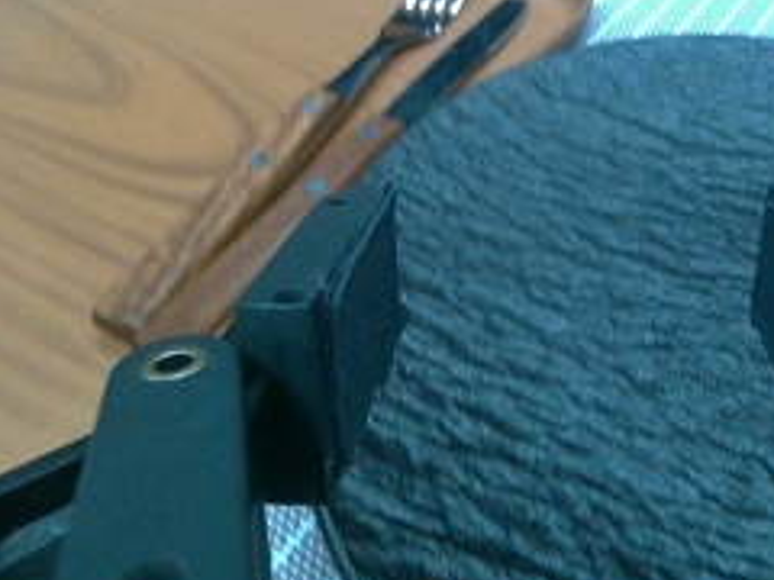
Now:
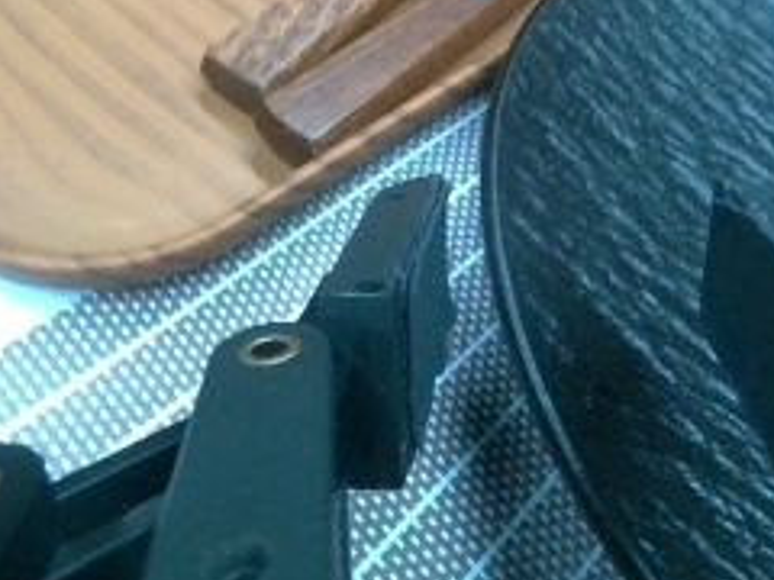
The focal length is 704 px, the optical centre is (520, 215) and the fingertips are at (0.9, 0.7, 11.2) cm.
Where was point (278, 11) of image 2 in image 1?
[150, 258]
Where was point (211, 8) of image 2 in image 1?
[109, 268]
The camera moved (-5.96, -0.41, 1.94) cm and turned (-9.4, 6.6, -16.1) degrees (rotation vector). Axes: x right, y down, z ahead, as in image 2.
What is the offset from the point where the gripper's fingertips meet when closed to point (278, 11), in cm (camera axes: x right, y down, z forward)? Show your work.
Match in image 1: (150, 258)
Lens distortion: small
With the camera's turn undone = (150, 258) rotated by (9.4, -6.6, 16.1) degrees = (53, 16)
Parallax in x = 53 - 278 = -225 px
Pixels from centre = 53 - 520 = -467 px
Depth = (focal length * move right - pixels from centre * move ahead) / parallax = (704 * (-5.96) - (-467) * 1.94) / (-225) = (-4195.84 - (-905.98)) / (-225) = -3289.86 / (-225) = 14.6 cm
Right of the camera = (x - centre x) * depth / focal length = (278 - 520) * 14.6 / 704 = -5.0 cm
Down from the camera = (y - centre y) * depth / focal length = (11 - 215) * 14.6 / 704 = -4.2 cm
Offset = (right, down, depth) - fingertips = (-5.0, -4.2, 14.6) - (0.9, 0.7, 11.2) = (-5.9, -4.9, 3.4) cm
Is that point where the fingertips would close? no
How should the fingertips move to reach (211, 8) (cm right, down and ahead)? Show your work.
Match in image 1: (109, 268)
Lens distortion: small
With the camera's turn undone = (109, 268) rotated by (9.4, -6.6, 16.1) degrees = (4, 14)
Parallax in x = 4 - 211 = -207 px
Pixels from centre = 4 - 520 = -516 px
Depth = (focal length * move right - pixels from centre * move ahead) / parallax = (704 * (-5.96) - (-516) * 1.94) / (-207) = (-4195.84 - (-1001.04)) / (-207) = -3194.8 / (-207) = 15.4 cm
Right of the camera = (x - centre x) * depth / focal length = (211 - 520) * 15.4 / 704 = -6.8 cm
Down from the camera = (y - centre y) * depth / focal length = (8 - 215) * 15.4 / 704 = -4.5 cm
Offset = (right, down, depth) - fingertips = (-6.8, -4.5, 15.4) - (0.9, 0.7, 11.2) = (-7.7, -5.2, 4.2) cm
Is that point where the fingertips would close? no
